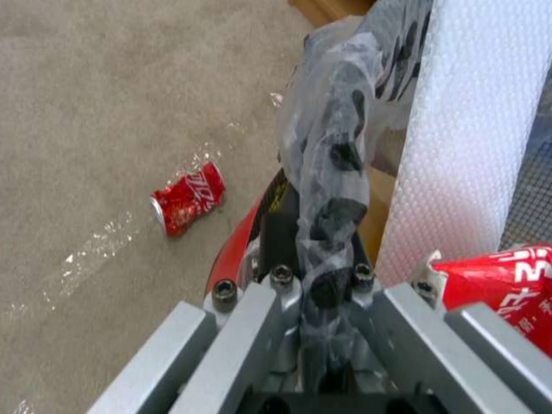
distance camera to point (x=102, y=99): 56cm
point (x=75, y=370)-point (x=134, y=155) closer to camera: point (x=75, y=370)
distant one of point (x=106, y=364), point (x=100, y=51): point (x=100, y=51)
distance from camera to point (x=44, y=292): 42cm
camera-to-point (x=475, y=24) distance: 12cm
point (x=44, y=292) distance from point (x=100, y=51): 38cm
